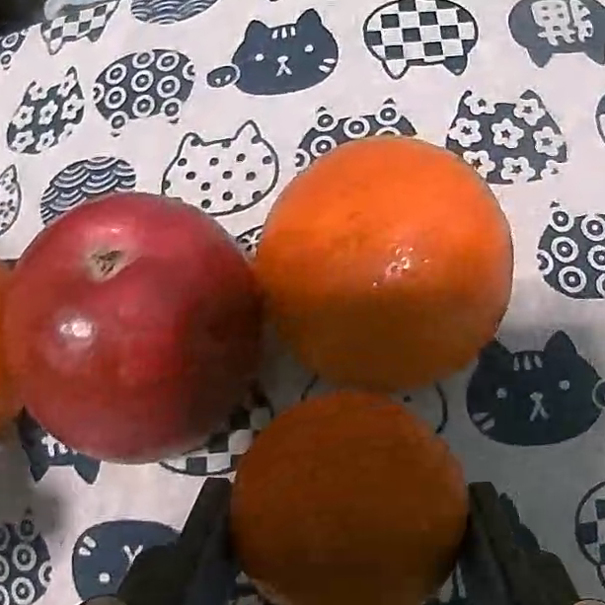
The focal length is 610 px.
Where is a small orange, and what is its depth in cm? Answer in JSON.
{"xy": [385, 253], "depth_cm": 13.1}
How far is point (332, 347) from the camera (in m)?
0.14
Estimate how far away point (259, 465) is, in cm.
10.4
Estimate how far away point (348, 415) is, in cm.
10.4
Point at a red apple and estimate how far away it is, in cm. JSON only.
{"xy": [133, 307], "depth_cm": 12.8}
